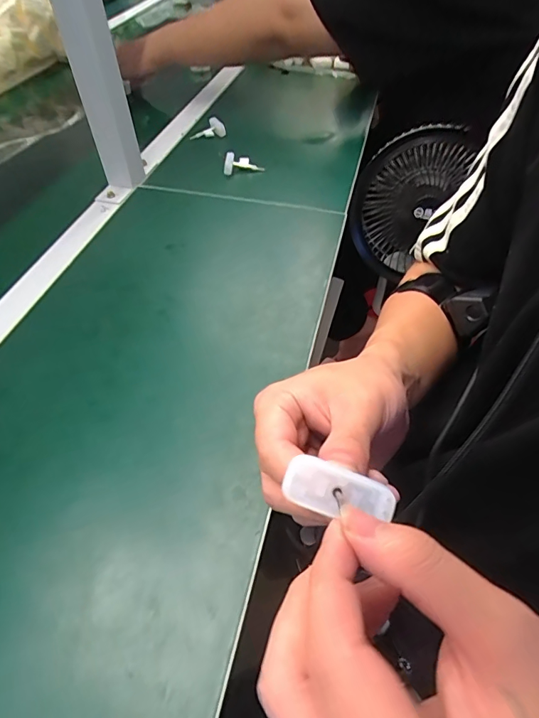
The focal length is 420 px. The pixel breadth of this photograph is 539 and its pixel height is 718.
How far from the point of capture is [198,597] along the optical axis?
28.0 cm

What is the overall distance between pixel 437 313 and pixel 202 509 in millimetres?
247

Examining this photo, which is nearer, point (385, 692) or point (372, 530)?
point (385, 692)

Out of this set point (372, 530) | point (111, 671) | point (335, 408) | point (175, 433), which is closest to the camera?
point (372, 530)

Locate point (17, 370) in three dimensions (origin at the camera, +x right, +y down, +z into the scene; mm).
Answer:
(-236, 10, 396)

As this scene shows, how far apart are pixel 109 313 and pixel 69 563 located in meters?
0.243

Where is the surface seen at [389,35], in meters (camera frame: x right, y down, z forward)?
(0.194, -0.524, 0.685)

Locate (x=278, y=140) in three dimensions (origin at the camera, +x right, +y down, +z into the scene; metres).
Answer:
(0.014, -0.355, 0.688)

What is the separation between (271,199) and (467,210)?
0.304 m

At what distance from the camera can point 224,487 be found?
32.8 cm

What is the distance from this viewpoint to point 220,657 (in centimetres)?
25.9

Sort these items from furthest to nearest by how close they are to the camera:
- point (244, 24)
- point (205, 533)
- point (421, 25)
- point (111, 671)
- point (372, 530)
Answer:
point (244, 24), point (421, 25), point (205, 533), point (111, 671), point (372, 530)

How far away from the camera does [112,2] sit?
44.70 inches

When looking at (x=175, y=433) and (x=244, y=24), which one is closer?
(x=175, y=433)

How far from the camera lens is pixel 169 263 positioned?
1.627ft

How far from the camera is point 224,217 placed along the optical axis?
0.557 meters

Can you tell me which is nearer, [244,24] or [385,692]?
[385,692]

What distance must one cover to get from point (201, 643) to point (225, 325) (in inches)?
10.79

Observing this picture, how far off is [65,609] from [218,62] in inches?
37.17

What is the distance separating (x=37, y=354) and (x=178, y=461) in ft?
0.599

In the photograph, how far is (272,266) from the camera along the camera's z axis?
495mm

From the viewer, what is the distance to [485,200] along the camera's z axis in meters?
0.322

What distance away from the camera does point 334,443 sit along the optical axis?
19.4 cm
